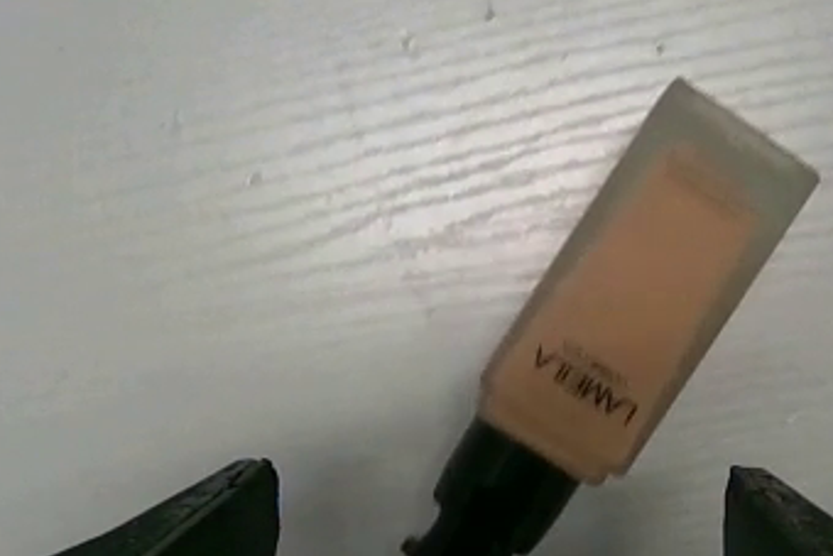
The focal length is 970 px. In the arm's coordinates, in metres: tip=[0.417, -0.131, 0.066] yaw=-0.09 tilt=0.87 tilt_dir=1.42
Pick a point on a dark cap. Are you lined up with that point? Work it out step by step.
Dark cap: at (503, 493)
Where the gripper would land if it went straight down: (492, 468)
Error right in the picture ≈ 0.002 m
Error up in the picture ≈ -0.005 m
Picture right, in the arm's axes = (cos(yaw), sin(yaw)) = (cos(-0.09), sin(-0.09)) = (0.996, -0.090)
Picture up, in the arm's axes = (-sin(yaw), cos(yaw)) = (0.090, 0.996)
Move = error right × picture right + error up × picture up = 0.002 × (0.996, -0.090) + (-0.005) × (0.090, 0.996) = (0.002, -0.005) m
Target = tip + move = (0.417, -0.131) + (0.002, -0.005) = (0.419, -0.136) m
Length of the move = √(0.002² + (-0.005)²) = 0.005 m
Lined up (within 0.02 m)? 0.005 < 0.02, so yes
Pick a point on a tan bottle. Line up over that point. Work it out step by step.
Tan bottle: at (687, 216)
Where the gripper would land if it went straight down: (492, 468)
Error right in the picture ≈ 0.033 m
Error up in the picture ≈ 0.044 m
Picture right, in the arm's axes = (cos(yaw), sin(yaw)) = (cos(-0.09), sin(-0.09)) = (0.996, -0.090)
Picture up, in the arm's axes = (-sin(yaw), cos(yaw)) = (0.090, 0.996)
Move = error right × picture right + error up × picture up = 0.033 × (0.996, -0.090) + 0.044 × (0.090, 0.996) = (0.037, 0.041) m
Target = tip + move = (0.417, -0.131) + (0.037, 0.041) = (0.454, -0.090) m
Length of the move = √(0.037² + 0.041²) = 0.055 m
Already lined up (within 0.02 m)? 0.055 ≥ 0.02, so no
